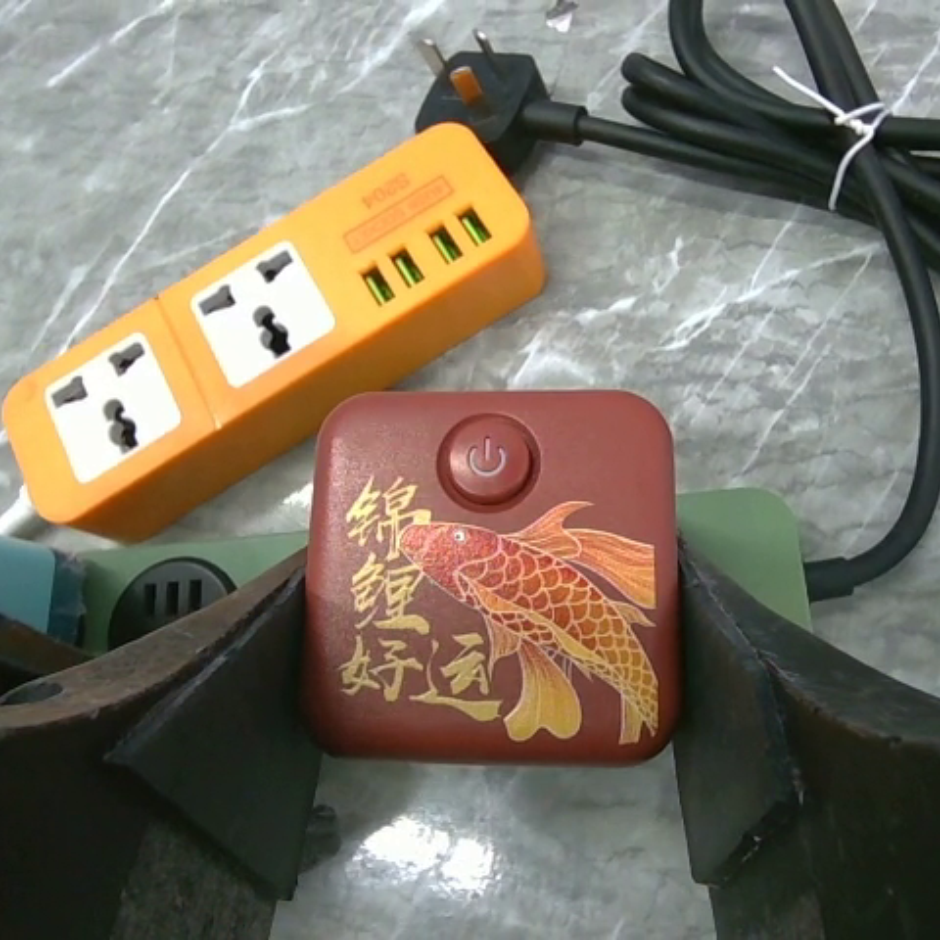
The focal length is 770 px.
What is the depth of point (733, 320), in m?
0.226
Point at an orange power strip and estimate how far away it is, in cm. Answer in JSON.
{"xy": [394, 265], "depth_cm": 21.4}
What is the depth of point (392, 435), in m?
0.123
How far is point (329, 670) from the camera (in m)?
0.115
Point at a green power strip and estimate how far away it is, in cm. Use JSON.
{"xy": [741, 529], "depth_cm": 18.9}
